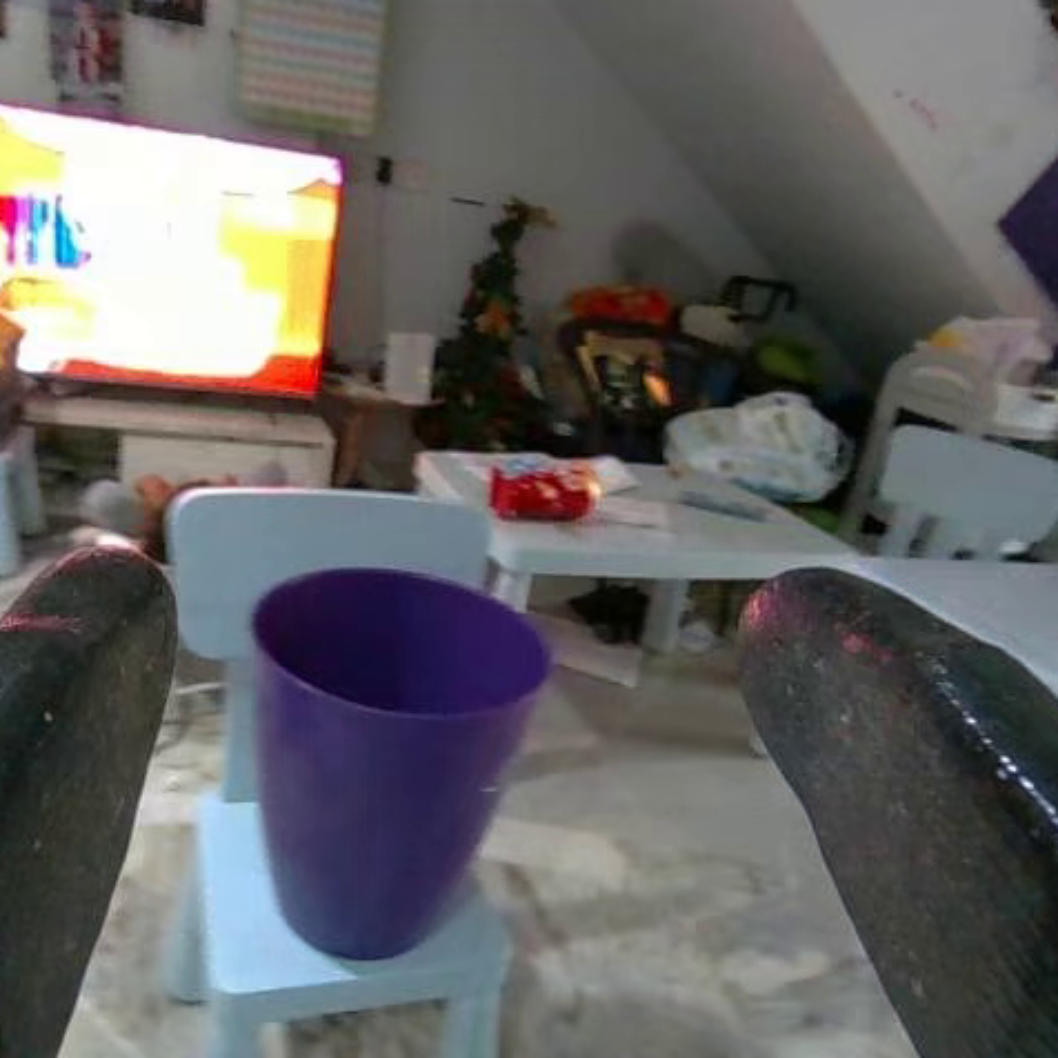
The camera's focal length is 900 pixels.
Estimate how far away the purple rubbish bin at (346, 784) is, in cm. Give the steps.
True size ≈ 35.8 cm
Edges: (291, 926), (427, 578)
Size in the image = sqrt((427 - 291)^2 + (926 - 578)^2) = 374 px
Distance from the camera = focal length * true size / size in the image = 900 * 35.8 / 374 = 86.1 cm
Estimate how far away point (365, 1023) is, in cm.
108.3
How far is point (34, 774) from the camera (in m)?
0.06
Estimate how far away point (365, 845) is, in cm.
79.4
